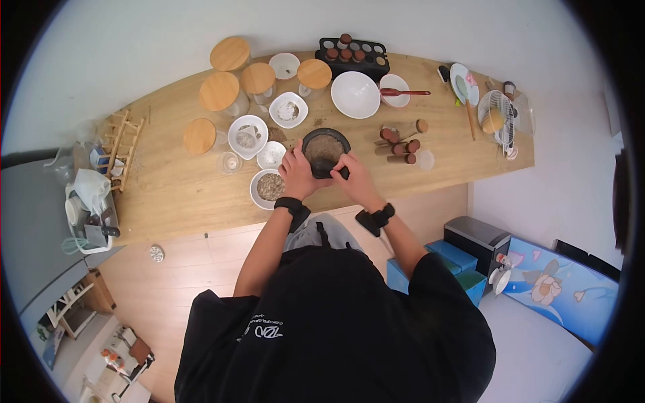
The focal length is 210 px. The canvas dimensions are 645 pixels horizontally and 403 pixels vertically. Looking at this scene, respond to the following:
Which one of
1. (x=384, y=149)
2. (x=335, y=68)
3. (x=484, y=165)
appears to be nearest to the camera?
(x=335, y=68)

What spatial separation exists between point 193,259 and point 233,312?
4.622ft

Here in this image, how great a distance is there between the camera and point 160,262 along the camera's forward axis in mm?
1334

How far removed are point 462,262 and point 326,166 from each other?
1.48 meters

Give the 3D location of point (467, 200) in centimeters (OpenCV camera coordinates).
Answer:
(160.1, -0.5, 172.4)

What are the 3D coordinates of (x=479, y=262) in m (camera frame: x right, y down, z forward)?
(1.325, 0.486, 1.201)

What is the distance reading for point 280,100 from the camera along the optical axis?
552 mm

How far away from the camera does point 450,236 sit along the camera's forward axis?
158.4 centimetres

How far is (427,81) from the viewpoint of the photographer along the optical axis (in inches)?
24.09

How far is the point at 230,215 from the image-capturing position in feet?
1.95

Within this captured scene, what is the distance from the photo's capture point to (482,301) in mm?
1032

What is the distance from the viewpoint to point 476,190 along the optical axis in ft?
5.21

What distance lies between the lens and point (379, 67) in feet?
1.64

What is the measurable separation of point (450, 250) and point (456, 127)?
49.51 inches

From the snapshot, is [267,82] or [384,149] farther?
[384,149]

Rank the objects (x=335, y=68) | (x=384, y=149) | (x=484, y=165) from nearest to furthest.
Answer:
(x=335, y=68) → (x=384, y=149) → (x=484, y=165)

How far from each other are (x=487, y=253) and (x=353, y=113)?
147.3 cm

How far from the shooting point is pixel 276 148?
0.57 meters

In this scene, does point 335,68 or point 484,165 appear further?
point 484,165

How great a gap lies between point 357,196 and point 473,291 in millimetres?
1254

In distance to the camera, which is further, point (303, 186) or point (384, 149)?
point (384, 149)

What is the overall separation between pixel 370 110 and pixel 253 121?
35.3cm

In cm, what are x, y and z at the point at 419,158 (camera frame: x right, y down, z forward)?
(34.7, -14.2, 60.7)
